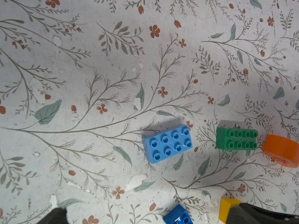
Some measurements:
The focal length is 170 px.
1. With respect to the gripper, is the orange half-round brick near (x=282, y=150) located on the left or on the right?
right
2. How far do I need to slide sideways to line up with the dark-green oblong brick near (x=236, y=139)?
right by 13.0 centimetres
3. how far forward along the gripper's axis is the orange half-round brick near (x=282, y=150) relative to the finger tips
around 17.6 centimetres
